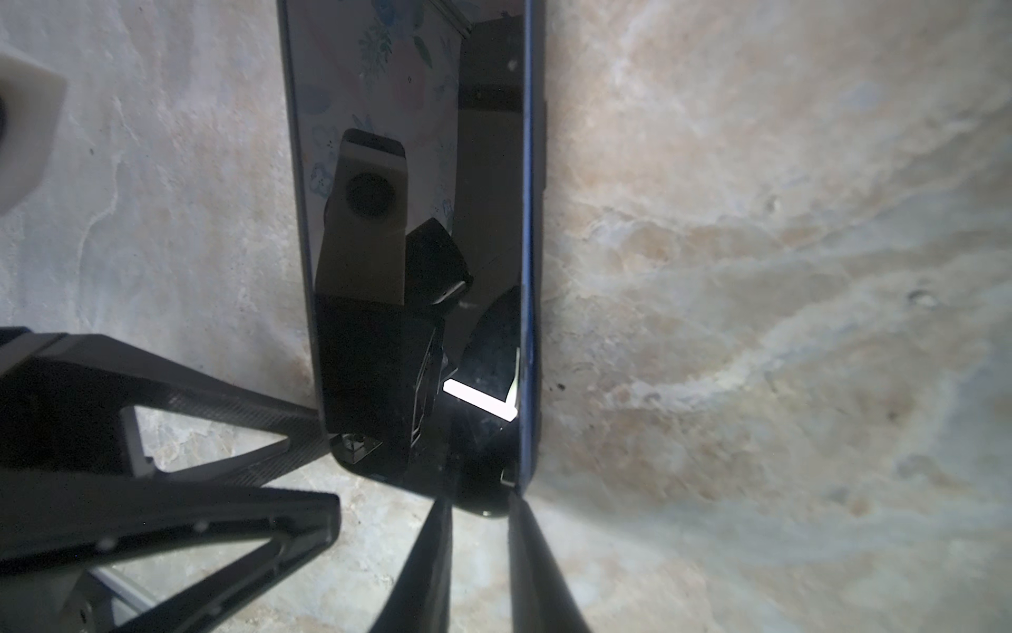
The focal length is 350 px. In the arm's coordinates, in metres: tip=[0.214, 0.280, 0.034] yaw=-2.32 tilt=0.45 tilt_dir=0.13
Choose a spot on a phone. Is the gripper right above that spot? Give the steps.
Phone: at (416, 80)
Going straight down, the gripper lands at: (483, 503)
Offset right in the image ~ -0.020 m
Offset up in the image ~ 0.106 m
Image right, in the arm's axes = (cos(yaw), sin(yaw)) = (cos(-2.32), sin(-2.32)) = (-0.681, -0.732)
Image up, in the arm's axes = (-sin(yaw), cos(yaw)) = (0.732, -0.681)
Move = offset right * image right + offset up * image up = -0.020 * (-0.681, -0.732) + 0.106 * (0.732, -0.681) = (0.091, -0.058) m
Target = tip + move = (0.214, 0.280) + (0.091, -0.058) = (0.305, 0.222) m
Distance to move = sqrt(0.091**2 + (-0.058)**2) = 0.108 m
Lined up (within 0.02 m)? 0.108 >= 0.02, so no
